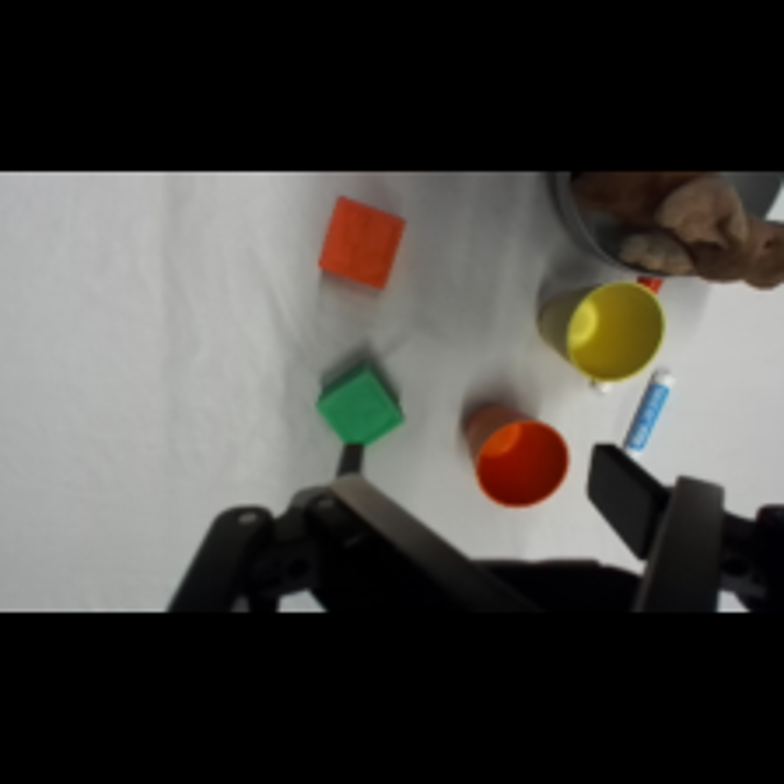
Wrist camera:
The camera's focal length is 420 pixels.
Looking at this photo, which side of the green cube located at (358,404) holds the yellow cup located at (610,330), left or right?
Right.
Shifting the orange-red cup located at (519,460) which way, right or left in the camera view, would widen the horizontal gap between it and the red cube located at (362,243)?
Right.
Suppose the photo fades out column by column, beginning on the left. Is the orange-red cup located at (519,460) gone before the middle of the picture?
No.
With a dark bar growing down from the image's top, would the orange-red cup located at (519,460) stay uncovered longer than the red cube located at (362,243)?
Yes.
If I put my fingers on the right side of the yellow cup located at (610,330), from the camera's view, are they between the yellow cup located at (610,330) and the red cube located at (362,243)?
No.
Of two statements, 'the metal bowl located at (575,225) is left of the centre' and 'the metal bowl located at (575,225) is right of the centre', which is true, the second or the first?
The second.
